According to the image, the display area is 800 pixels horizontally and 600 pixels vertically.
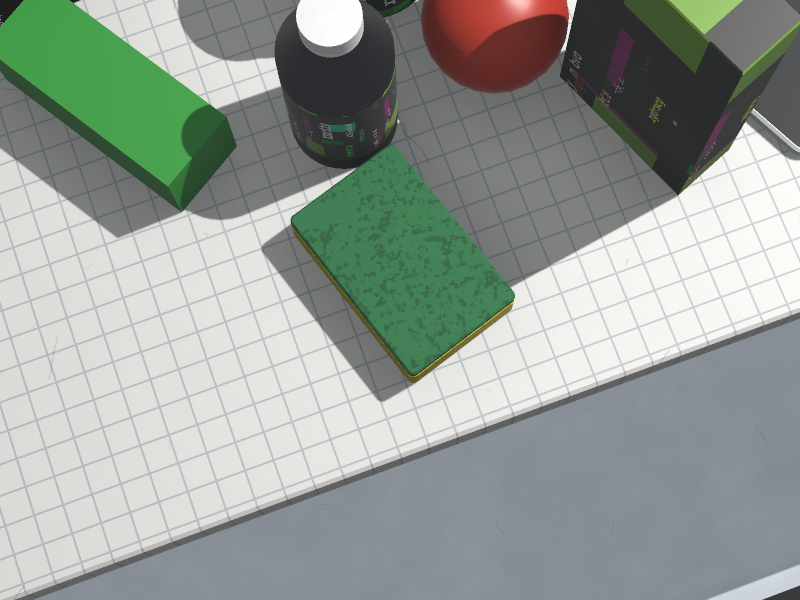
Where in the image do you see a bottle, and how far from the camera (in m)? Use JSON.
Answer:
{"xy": [338, 80], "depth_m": 0.731}

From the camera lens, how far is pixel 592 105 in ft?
2.735

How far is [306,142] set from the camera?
2.660 feet

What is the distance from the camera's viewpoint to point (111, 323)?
816mm

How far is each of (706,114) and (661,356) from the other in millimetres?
144

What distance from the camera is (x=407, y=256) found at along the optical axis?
79.4 cm

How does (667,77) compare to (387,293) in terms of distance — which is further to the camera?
(387,293)

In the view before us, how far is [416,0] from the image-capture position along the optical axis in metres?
0.855

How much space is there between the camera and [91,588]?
170.1cm

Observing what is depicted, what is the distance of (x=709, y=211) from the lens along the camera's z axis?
82.5 centimetres

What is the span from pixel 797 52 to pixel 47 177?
15.86 inches

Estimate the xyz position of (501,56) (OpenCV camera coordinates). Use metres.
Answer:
(0.051, -0.121, 0.785)

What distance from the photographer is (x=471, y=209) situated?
2.714 ft

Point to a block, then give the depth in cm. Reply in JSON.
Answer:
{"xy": [115, 98], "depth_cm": 79.5}

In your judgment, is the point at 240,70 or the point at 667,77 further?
the point at 240,70

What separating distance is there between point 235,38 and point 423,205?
0.146 metres

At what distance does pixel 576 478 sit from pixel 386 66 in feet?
3.423

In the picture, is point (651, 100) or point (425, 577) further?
point (425, 577)

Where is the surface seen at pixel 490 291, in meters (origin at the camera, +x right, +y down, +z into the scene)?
(0.045, -0.004, 0.790)
